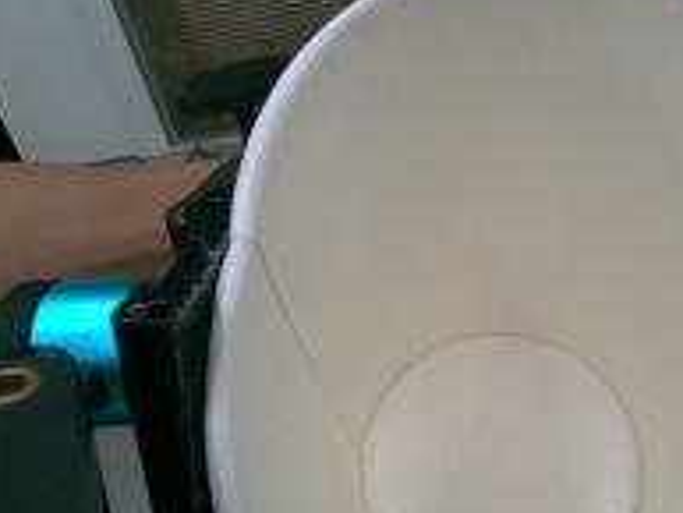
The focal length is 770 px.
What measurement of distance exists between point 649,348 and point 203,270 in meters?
0.075

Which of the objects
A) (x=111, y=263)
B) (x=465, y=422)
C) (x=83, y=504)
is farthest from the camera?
(x=111, y=263)

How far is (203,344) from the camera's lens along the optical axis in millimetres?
85

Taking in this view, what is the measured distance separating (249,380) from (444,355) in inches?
2.79

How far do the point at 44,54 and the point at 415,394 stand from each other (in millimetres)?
2610

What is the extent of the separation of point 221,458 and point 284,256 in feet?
0.090

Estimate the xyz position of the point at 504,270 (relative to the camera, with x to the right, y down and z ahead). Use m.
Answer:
(0.030, 0.003, 0.139)

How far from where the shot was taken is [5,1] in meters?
2.434

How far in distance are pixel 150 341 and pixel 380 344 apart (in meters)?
0.063

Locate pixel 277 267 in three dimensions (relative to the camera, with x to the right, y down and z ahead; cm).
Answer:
(-0.7, 0.1, 9.6)

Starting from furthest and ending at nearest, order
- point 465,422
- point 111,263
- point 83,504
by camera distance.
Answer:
1. point 111,263
2. point 465,422
3. point 83,504

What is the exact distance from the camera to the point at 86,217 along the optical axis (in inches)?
14.57

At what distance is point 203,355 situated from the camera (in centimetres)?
8.5

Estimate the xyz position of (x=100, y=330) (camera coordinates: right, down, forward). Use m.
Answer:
(-0.025, 0.008, 0.087)

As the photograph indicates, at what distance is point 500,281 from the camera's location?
14.1 centimetres

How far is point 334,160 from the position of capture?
0.337ft

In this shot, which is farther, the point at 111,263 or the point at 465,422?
the point at 111,263

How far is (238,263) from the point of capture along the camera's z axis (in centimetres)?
8.8

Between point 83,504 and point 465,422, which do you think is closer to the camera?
point 83,504

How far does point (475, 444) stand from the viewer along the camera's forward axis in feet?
0.465

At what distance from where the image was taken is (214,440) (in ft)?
0.267
